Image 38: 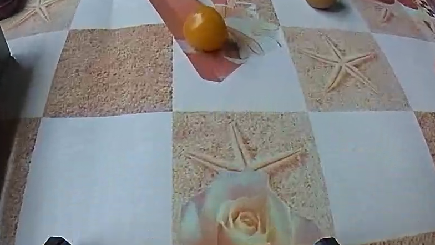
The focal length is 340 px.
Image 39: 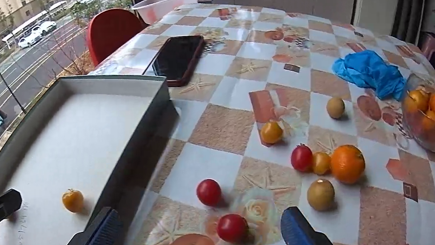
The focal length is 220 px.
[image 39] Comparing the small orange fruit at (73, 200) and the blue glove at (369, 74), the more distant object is the blue glove.
